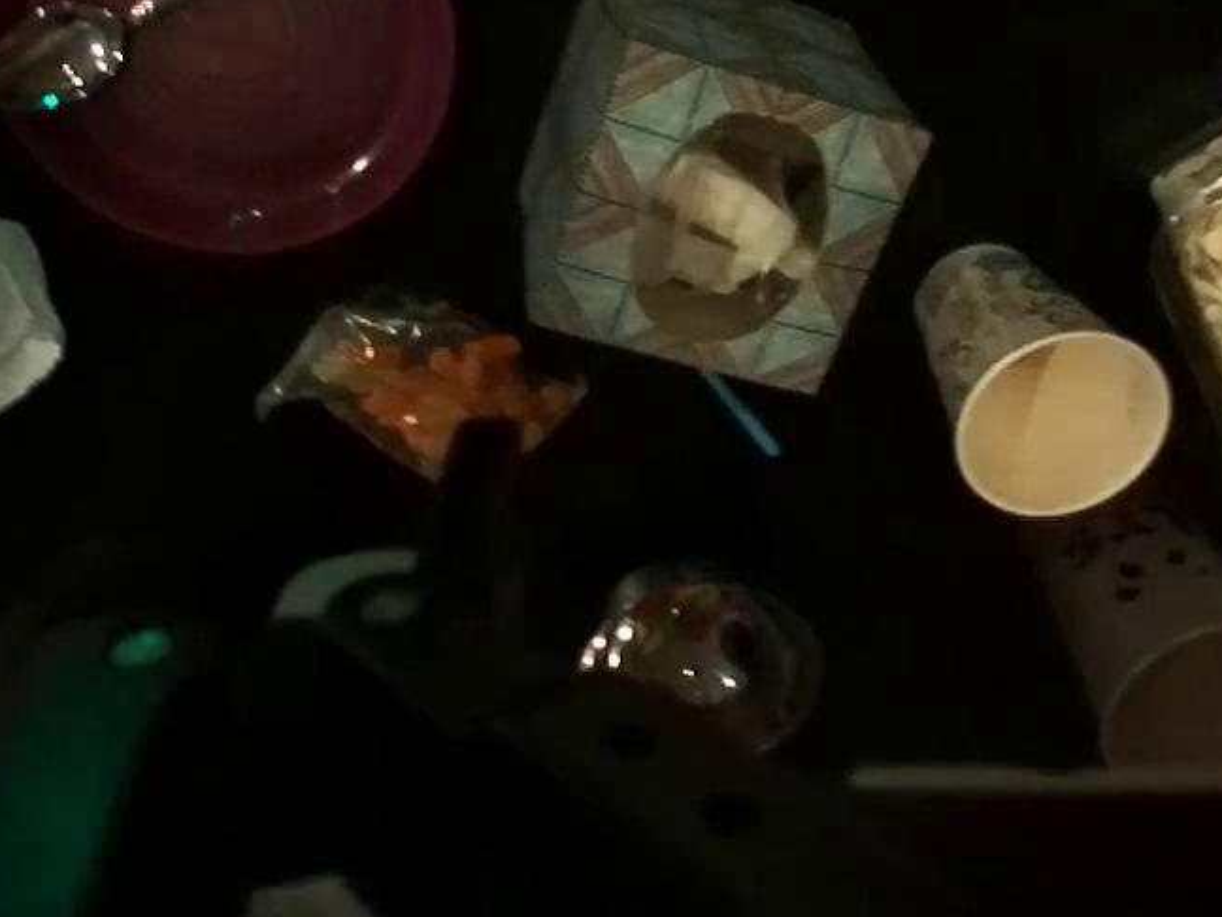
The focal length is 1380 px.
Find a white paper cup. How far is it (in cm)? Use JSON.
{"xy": [1055, 387], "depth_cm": 58.0}
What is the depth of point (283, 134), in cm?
58.2
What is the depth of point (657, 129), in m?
0.466
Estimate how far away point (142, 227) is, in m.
0.581
